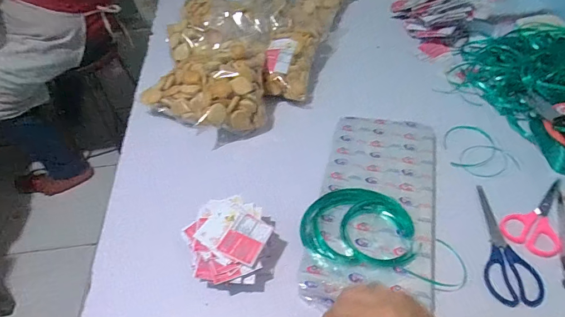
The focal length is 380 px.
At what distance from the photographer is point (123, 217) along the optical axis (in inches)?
21.96

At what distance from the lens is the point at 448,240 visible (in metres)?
0.496

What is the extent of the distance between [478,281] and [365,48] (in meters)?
0.553

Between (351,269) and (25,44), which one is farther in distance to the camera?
(25,44)

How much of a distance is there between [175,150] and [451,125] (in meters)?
0.477

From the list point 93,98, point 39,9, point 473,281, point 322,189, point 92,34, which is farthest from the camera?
point 93,98

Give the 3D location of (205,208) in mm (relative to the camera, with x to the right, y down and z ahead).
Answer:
(-105, 69, 516)

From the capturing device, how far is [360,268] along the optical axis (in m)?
0.458

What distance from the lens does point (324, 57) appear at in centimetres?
81.3

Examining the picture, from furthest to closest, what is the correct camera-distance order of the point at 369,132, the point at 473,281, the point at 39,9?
the point at 39,9, the point at 369,132, the point at 473,281

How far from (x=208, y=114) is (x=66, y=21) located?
858 millimetres

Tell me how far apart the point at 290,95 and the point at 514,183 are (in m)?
0.387

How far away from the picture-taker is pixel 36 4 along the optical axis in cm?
112.8

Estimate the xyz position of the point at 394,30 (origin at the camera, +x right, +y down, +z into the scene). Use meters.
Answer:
(0.264, -0.304, 0.887)

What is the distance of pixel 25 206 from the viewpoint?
1.565 meters

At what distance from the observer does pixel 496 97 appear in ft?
2.207

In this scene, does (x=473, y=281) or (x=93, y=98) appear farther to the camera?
(x=93, y=98)

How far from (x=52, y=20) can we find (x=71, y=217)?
33.99 inches

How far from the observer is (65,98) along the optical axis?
4.779 feet

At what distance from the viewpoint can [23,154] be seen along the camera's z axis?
5.152ft

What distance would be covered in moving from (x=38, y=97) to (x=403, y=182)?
1416 millimetres

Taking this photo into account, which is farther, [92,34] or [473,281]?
[92,34]

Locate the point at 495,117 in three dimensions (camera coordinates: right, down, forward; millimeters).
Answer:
(367, -72, 647)
